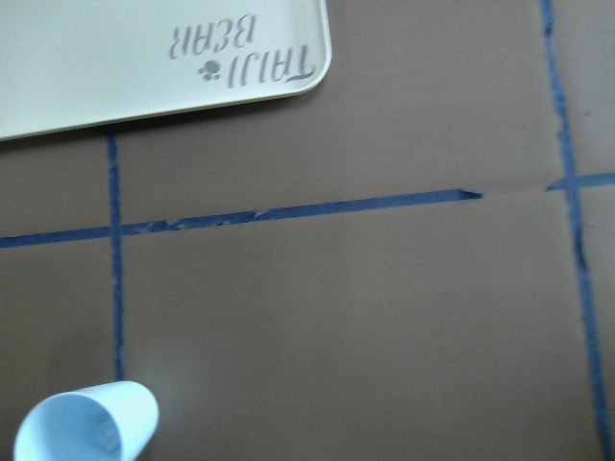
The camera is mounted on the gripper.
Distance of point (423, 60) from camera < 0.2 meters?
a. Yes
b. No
b
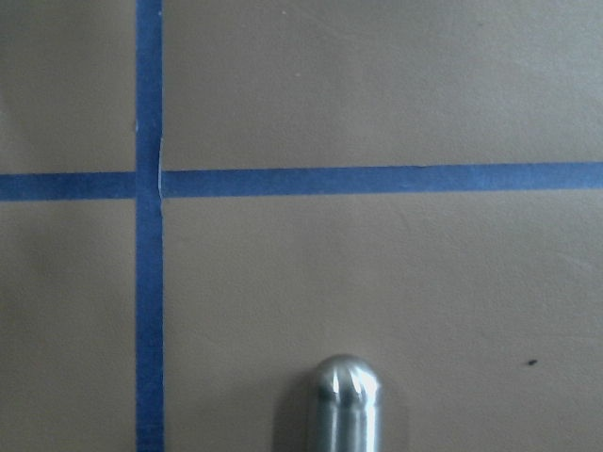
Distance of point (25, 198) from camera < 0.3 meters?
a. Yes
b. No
a
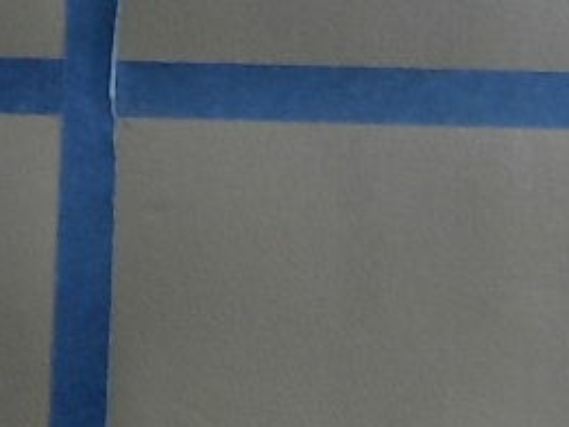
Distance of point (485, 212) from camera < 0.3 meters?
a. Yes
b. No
a
